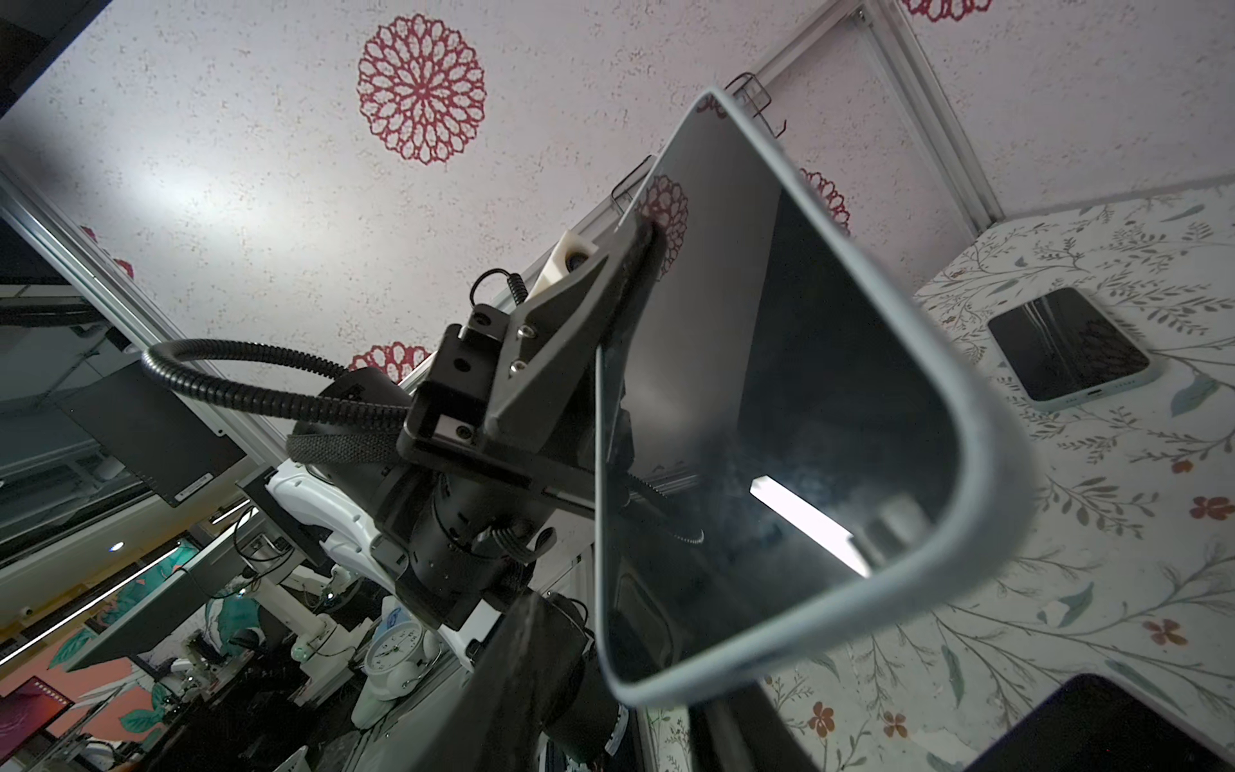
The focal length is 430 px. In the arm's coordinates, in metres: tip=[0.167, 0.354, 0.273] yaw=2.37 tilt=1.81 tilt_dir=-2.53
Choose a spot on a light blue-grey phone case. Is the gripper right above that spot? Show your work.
Light blue-grey phone case: pixel (950, 374)
Where the gripper would land: below the picture
Gap right in the picture ≈ 0.063 m
Gap up in the picture ≈ -0.042 m, ignoring height (the point only appears above the landing spot because of the viewpoint)
Picture right, in the arm's axes = (cos(yaw), sin(yaw)) = (cos(2.37), sin(2.37)) = (-0.717, 0.697)
Picture up, in the arm's axes = (-sin(yaw), cos(yaw)) = (-0.697, -0.717)
Move = gap right × picture right + gap up × picture up = 0.063 × (-0.717, 0.697) + (-0.042) × (-0.697, -0.717) = (-0.016, 0.074) m
New position = tip + move = (0.167, 0.354) + (-0.016, 0.074) = (0.151, 0.428) m
Length of the move = √((-0.016)² + 0.074²) = 0.076 m
Lined up (within 0.02 m)? 0.076 ≥ 0.02, so no
